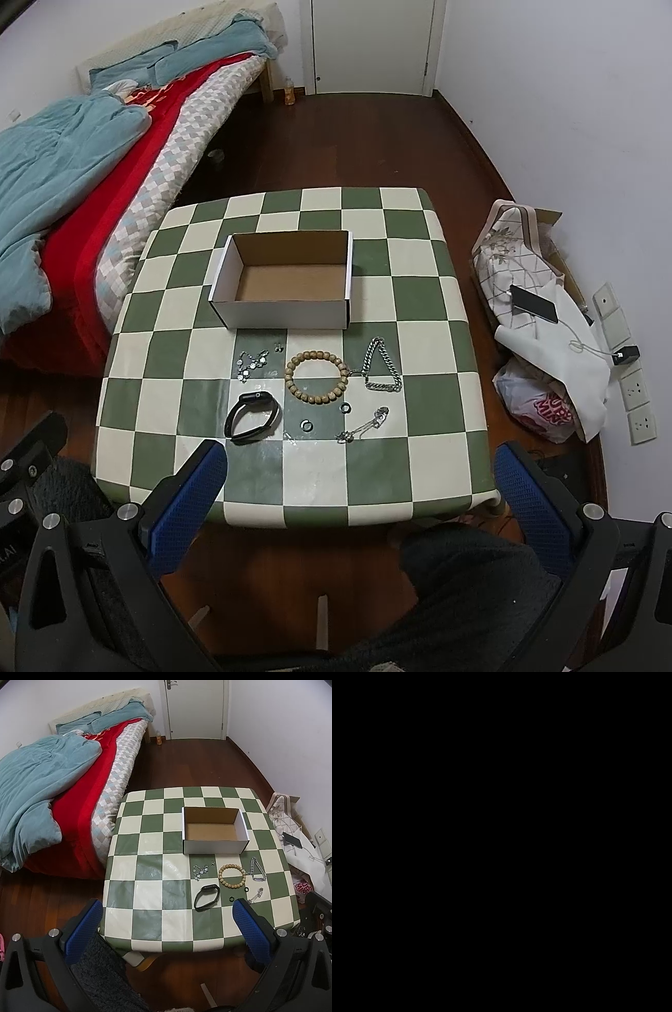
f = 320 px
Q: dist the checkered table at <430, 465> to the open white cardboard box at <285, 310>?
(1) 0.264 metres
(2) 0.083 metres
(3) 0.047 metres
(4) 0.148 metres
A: 1
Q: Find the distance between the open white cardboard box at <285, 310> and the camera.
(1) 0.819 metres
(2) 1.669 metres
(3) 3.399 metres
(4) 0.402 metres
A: 4
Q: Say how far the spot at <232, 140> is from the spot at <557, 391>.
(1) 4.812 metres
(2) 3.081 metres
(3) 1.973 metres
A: 3
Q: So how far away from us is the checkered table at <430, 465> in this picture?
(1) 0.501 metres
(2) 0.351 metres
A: 2
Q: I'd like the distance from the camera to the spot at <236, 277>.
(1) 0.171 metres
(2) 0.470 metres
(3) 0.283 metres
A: 2
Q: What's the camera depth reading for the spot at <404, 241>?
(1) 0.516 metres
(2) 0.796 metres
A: 1
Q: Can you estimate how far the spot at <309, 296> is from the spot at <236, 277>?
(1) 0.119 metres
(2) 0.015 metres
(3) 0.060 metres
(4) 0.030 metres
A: 1
